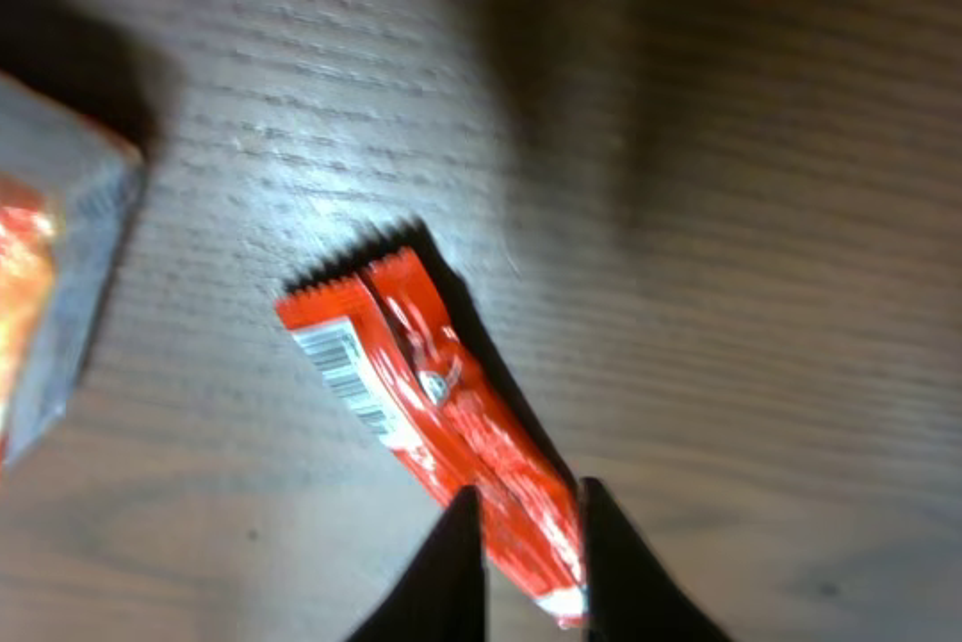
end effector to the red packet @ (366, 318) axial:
3.4 centimetres
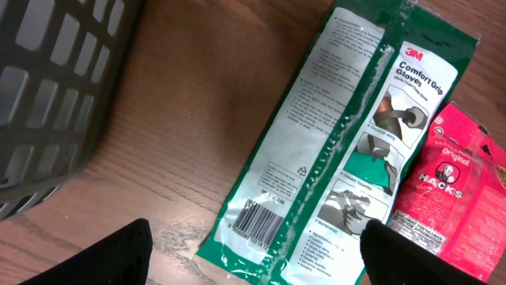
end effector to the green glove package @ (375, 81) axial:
15.9 centimetres
